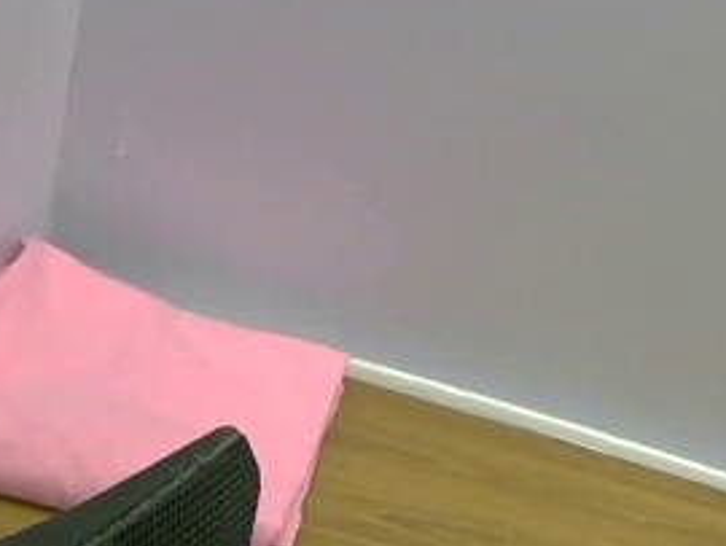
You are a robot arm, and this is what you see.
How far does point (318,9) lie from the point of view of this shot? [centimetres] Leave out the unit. 71.5
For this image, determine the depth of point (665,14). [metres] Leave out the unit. 0.670
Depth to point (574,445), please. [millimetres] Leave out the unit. 771
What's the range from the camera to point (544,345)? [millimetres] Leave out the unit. 781
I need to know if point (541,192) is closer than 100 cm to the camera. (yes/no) Yes.
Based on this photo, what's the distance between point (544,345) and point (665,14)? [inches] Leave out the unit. 10.1
